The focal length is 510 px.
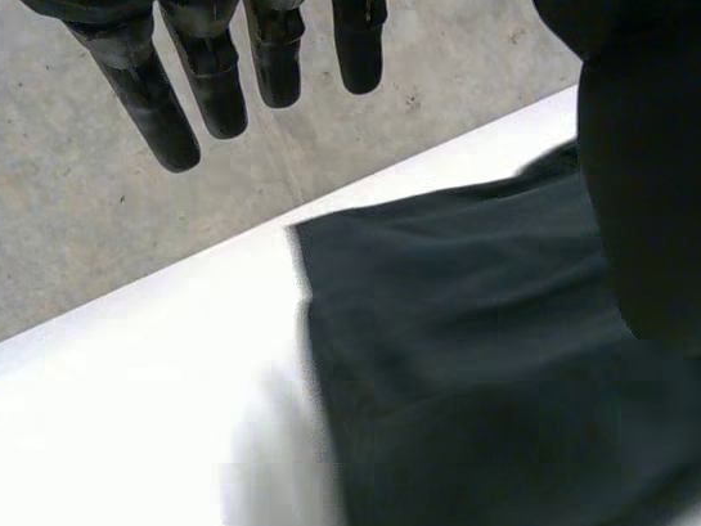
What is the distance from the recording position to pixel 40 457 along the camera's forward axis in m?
0.397

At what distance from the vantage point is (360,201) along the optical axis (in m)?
0.672

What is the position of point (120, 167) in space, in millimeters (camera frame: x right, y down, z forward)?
(-280, -116, 632)

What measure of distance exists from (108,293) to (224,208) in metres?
0.182

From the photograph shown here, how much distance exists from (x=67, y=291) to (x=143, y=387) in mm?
274

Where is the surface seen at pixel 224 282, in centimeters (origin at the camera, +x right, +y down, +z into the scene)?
(-14.2, 2.2, 58.0)

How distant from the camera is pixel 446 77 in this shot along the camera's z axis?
0.760 metres

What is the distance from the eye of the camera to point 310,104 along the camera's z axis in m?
0.698

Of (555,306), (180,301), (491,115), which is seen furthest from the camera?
(491,115)

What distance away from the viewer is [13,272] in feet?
2.022

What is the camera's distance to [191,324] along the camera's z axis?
0.518 meters

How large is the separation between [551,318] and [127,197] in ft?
1.736

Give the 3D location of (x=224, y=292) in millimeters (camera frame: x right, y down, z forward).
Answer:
(-137, 33, 558)

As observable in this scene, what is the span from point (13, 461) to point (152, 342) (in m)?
0.148

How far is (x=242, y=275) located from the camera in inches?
22.97

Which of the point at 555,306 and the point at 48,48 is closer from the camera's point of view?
the point at 555,306

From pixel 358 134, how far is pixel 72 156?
1.191ft

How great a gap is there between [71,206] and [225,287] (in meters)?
0.224

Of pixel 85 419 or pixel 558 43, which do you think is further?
pixel 558 43

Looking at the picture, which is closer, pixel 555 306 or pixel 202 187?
pixel 555 306

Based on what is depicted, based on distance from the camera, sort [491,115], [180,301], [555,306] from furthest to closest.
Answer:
[491,115] > [180,301] > [555,306]

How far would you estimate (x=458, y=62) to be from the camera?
0.762 m

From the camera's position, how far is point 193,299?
1.858 ft
